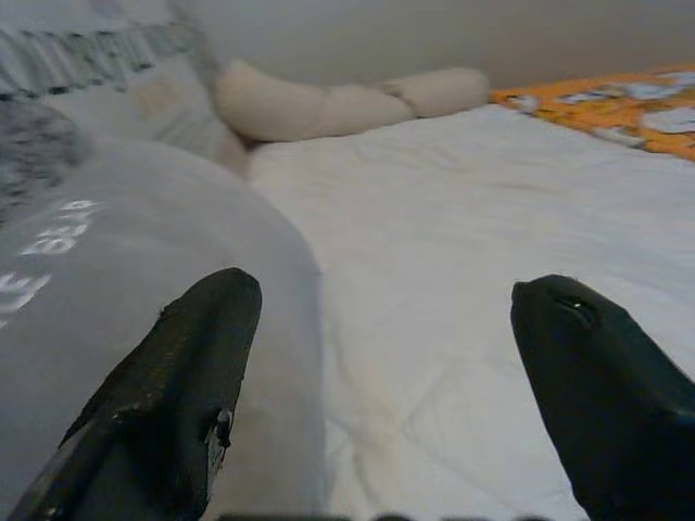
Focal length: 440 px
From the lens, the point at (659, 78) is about 1139 millimeters away.
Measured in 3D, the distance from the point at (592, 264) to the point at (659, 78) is 964 millimeters.
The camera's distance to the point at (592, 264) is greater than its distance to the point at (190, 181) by 148 millimeters.
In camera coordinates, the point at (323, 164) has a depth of 919 millimeters.
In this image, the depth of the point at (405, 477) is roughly 299 millimeters.
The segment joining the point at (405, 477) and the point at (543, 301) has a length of 253 millimeters.
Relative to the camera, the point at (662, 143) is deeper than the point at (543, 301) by 678 millimeters.
